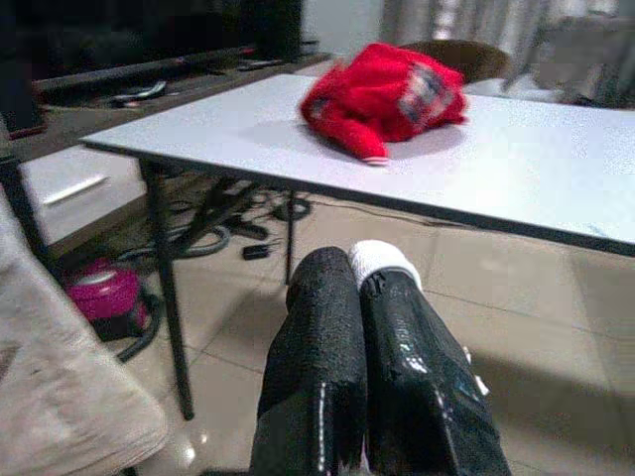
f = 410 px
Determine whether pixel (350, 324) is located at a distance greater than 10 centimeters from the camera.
no

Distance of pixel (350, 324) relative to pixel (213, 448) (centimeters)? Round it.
~97 centimeters

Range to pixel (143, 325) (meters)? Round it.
~1.09 meters

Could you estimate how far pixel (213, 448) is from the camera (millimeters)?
~890 millimeters

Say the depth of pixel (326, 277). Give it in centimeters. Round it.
~8 centimeters

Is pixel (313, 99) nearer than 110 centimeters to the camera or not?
yes

